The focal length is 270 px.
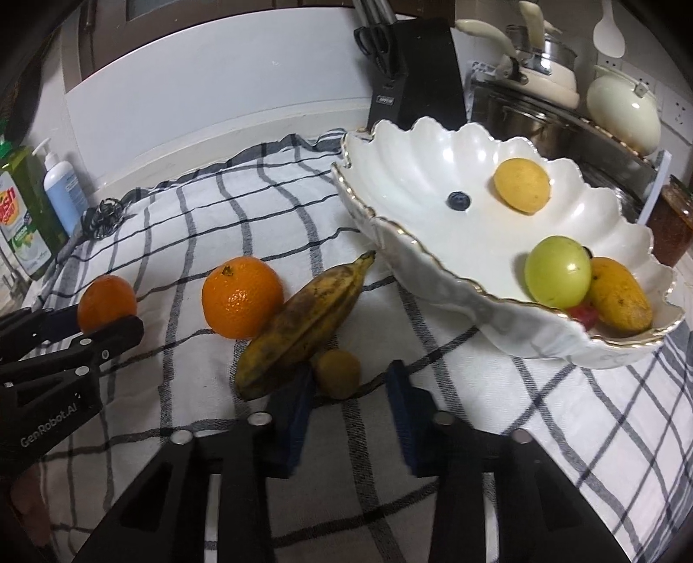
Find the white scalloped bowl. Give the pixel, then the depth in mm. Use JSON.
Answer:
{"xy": [389, 173], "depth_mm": 210}

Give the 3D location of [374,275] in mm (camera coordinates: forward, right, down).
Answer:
(175, 15, -15)

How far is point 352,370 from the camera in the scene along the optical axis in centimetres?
11.6

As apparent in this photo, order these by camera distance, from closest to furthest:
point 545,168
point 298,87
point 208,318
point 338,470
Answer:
point 338,470 → point 208,318 → point 545,168 → point 298,87

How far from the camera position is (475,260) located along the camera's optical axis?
0.177m

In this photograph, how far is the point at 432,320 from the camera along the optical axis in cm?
15.2

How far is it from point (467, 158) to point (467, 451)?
0.920ft

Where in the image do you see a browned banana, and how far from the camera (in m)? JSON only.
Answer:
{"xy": [307, 315], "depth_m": 0.125}

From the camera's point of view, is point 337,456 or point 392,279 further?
point 392,279

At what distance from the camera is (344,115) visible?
0.385 metres

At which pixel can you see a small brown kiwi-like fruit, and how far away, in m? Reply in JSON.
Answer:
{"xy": [337, 373], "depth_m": 0.114}

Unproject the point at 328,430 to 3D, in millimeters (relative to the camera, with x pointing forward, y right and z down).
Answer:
(113, -10, 61)

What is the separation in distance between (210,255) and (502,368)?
0.223m

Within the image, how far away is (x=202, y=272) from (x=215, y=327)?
0.075m

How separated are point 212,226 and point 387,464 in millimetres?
236

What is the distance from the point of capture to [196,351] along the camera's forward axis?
137 mm

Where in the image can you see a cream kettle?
(623, 108)

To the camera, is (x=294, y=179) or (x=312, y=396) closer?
(x=312, y=396)

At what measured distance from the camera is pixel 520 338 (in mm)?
88

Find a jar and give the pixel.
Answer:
(671, 225)

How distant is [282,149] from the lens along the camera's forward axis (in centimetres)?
34.0

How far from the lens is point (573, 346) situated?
7.1 cm
